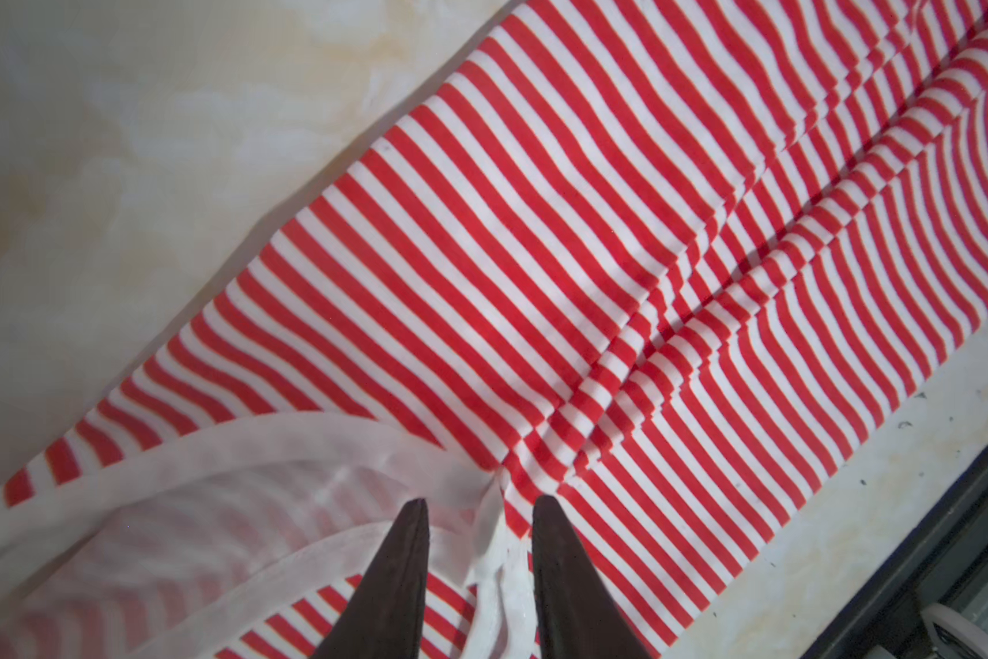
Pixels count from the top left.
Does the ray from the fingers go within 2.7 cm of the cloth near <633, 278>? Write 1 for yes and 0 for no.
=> 0
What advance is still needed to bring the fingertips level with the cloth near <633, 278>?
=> 6 cm forward.
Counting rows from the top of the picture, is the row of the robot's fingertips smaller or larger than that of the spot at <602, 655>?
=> Smaller.
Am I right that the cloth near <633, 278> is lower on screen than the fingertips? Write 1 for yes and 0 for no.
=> 0.
